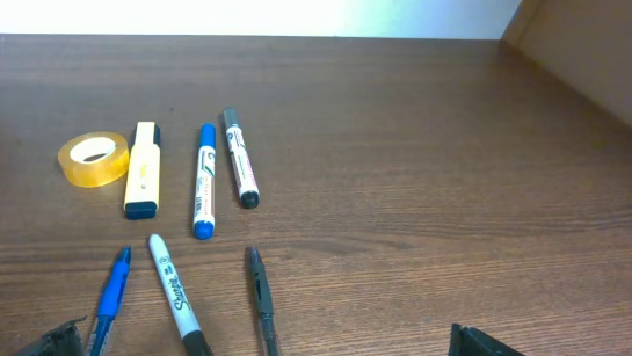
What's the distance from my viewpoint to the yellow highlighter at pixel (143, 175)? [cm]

31.0 cm

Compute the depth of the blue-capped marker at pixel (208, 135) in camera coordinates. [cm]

35.9 cm

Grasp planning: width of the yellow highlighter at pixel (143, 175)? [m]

0.024 m

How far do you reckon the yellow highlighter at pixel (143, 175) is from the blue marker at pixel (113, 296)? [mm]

109 mm

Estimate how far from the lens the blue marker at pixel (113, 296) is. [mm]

239 mm

